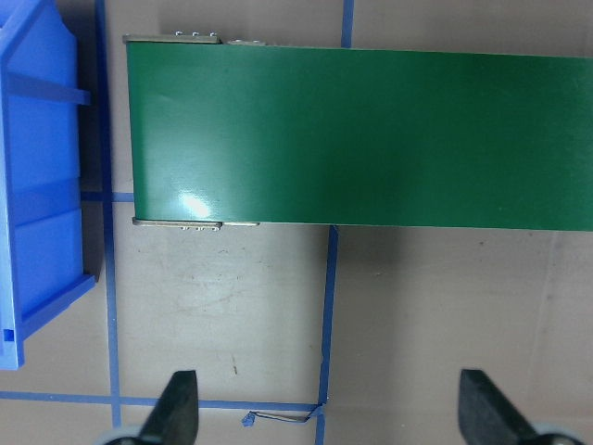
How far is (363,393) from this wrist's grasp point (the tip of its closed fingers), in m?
0.372

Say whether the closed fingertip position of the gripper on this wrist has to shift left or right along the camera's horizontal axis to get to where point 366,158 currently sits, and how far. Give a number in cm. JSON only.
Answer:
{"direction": "right", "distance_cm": 4.7}

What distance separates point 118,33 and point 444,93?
0.314 metres

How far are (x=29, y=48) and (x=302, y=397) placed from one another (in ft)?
1.422

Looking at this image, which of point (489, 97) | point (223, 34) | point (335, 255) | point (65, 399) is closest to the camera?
point (489, 97)

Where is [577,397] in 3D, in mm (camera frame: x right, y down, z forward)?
(328, 204, 503)

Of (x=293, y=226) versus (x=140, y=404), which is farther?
(x=140, y=404)

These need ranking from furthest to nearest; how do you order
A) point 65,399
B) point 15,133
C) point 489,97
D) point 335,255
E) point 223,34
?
point 65,399 → point 335,255 → point 223,34 → point 489,97 → point 15,133

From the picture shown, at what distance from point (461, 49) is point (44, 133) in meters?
0.396

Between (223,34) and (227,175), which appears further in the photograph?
(223,34)

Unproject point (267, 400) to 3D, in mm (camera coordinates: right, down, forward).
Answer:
(-37, 206, 500)

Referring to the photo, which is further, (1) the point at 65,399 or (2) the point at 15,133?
(1) the point at 65,399

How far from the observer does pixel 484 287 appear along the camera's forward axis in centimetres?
47.5

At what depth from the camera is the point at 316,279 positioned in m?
0.471

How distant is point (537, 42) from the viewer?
42.4 centimetres

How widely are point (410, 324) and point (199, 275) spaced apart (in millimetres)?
241

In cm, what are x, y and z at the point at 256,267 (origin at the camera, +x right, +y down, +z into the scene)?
(-4.6, 4.7, 46.8)

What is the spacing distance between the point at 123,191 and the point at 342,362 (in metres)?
0.304

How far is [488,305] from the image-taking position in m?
0.479

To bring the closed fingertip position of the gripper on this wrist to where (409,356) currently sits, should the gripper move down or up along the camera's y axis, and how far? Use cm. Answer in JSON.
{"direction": "down", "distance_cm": 9.3}

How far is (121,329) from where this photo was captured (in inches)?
18.93

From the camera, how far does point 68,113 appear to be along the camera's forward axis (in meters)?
0.404

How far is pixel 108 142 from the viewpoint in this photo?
439 millimetres

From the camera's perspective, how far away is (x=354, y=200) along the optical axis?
38.3 cm

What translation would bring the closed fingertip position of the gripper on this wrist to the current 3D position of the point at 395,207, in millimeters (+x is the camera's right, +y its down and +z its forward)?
(74, -73, 225)

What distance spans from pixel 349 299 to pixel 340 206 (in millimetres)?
137

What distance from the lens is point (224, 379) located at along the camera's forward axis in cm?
49.4
